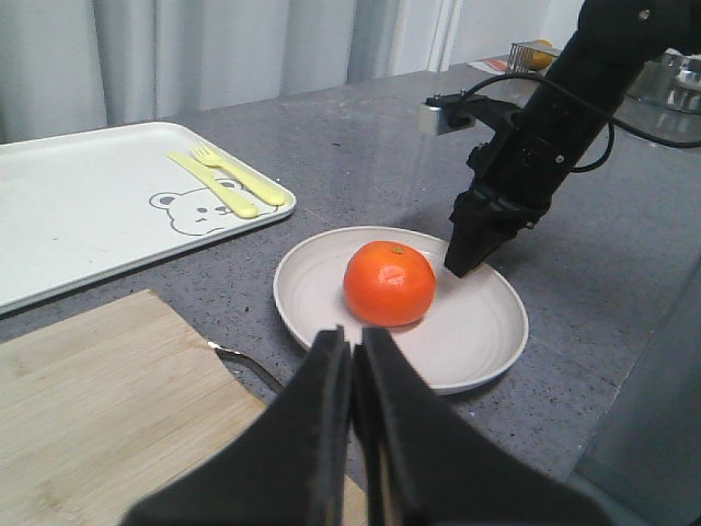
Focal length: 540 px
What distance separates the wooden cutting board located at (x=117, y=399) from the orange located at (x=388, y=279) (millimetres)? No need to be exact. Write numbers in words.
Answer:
one hundred ninety-three millimetres
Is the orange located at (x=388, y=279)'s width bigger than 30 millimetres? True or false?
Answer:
true
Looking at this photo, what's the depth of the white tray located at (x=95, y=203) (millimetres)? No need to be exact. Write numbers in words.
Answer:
five hundred nineteen millimetres
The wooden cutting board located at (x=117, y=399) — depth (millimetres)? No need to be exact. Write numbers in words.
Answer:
three hundred fifteen millimetres
